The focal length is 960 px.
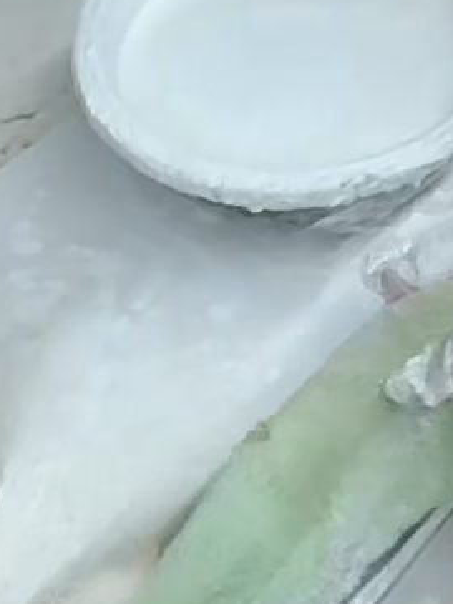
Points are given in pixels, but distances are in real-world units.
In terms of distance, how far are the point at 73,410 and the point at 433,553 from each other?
0.168 meters

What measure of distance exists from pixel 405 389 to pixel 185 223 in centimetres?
19.3

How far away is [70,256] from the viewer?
493mm

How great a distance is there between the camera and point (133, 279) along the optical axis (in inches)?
18.91

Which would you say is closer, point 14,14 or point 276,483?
point 276,483

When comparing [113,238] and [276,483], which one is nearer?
[276,483]

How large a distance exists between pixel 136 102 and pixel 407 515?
0.732 feet

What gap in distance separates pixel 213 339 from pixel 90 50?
0.153 metres

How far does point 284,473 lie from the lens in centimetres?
33.1

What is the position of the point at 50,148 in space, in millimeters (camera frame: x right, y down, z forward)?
(-99, -87, 539)

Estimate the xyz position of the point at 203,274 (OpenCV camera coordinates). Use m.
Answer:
(-0.011, -0.014, 0.477)

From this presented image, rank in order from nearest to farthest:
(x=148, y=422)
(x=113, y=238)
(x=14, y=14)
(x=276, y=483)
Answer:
(x=276, y=483)
(x=148, y=422)
(x=113, y=238)
(x=14, y=14)

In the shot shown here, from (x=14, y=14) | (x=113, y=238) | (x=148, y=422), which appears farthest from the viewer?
(x=14, y=14)

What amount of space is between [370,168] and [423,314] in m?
0.093

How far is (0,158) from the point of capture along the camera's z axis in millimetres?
546

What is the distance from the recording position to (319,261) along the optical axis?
470 millimetres

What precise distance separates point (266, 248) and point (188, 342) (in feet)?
0.208

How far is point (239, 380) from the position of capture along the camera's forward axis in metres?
0.442

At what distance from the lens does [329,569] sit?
0.354 meters

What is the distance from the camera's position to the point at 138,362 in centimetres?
45.3

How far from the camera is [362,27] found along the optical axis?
491 millimetres

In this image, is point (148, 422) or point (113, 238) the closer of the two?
point (148, 422)

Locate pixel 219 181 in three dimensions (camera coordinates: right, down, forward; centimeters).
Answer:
(-0.3, -5.2, 41.1)
